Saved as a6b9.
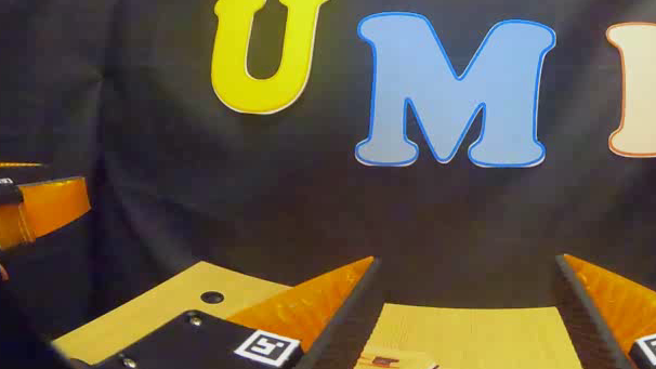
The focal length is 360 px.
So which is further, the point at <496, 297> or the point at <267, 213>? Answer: The point at <267, 213>.
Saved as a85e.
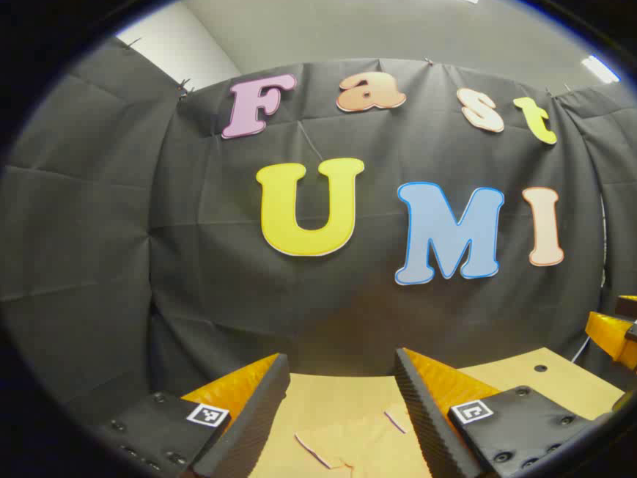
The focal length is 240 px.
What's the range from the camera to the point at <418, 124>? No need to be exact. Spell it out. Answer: Seventy centimetres.
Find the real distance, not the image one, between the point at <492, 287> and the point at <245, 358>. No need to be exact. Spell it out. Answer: Ninety-one centimetres.
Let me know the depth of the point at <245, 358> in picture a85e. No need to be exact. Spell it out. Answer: Seventy centimetres.
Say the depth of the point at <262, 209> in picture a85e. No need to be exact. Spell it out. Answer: Seventy-five centimetres.
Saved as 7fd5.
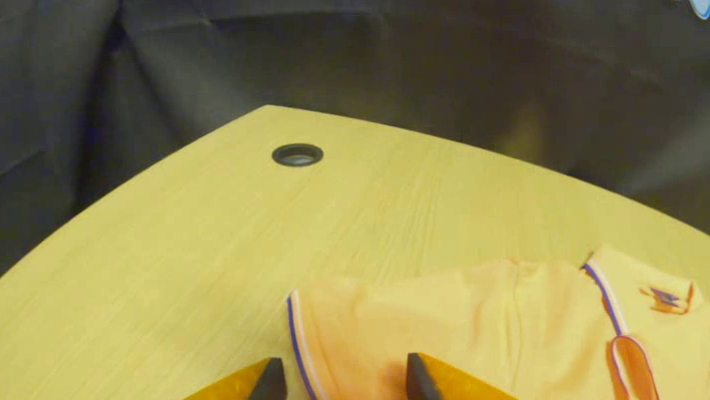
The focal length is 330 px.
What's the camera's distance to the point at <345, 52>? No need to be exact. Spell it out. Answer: Forty centimetres.
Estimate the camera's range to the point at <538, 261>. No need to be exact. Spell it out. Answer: Twenty-one centimetres.
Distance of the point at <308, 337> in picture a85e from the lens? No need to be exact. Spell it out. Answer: Sixty-eight centimetres.
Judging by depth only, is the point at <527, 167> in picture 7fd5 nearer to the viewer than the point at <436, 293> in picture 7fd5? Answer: No.
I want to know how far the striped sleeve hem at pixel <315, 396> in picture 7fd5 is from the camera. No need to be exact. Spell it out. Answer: Twelve centimetres.
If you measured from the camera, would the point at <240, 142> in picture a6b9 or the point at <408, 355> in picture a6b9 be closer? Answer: The point at <408, 355> in picture a6b9.
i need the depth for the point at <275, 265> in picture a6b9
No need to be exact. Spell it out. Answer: Eighty-one centimetres.
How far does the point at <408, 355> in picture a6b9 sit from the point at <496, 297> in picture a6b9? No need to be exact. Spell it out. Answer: Twenty-six centimetres.
